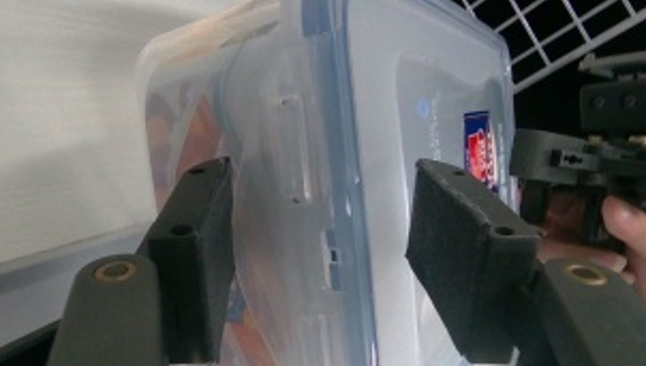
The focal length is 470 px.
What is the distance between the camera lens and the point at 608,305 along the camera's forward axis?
2.50 inches

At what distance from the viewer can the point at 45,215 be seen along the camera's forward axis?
12.7cm

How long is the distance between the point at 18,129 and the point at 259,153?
8.4cm

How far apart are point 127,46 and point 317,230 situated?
0.142 metres

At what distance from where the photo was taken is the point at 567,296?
6.5 cm

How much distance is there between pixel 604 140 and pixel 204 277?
311 mm

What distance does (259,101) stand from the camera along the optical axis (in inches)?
3.83

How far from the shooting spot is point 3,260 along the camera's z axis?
0.113 meters

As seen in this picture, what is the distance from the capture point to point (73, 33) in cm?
16.8

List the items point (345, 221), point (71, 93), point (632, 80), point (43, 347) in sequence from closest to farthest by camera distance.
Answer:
point (43, 347) < point (345, 221) < point (71, 93) < point (632, 80)

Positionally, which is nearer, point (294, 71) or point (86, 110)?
point (294, 71)

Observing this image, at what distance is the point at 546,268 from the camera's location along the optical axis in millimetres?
71

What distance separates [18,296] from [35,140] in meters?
0.048

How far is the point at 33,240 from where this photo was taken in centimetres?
12.1

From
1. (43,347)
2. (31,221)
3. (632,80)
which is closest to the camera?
(43,347)

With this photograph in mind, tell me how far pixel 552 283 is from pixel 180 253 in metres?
0.057

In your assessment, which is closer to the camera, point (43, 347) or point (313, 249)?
point (43, 347)

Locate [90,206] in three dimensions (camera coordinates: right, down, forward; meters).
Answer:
(-0.072, 0.007, 0.139)

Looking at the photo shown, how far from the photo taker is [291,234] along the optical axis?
0.093 meters

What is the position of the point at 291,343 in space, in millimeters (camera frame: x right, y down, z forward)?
(-7, 34, 95)

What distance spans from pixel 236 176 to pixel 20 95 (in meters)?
0.085

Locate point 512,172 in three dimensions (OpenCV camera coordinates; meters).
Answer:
(0.092, -0.005, 0.233)

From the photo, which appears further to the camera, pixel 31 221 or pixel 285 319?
pixel 31 221
